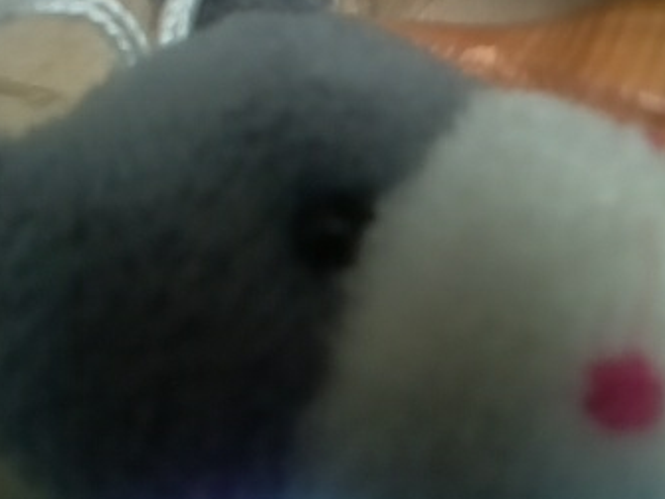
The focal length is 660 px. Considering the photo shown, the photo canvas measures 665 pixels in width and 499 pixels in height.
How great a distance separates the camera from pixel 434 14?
83mm

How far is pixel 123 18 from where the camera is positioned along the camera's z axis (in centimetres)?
8.1

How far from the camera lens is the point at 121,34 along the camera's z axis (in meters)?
0.082

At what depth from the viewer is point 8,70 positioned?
3.17 inches

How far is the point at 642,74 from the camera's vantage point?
62 mm

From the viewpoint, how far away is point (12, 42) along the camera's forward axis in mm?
81

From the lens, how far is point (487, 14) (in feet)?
0.274

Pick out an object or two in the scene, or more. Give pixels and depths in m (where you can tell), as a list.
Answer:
- orange-brown shell [628, 80]: 0.062 m
- gray animal [371, 325]
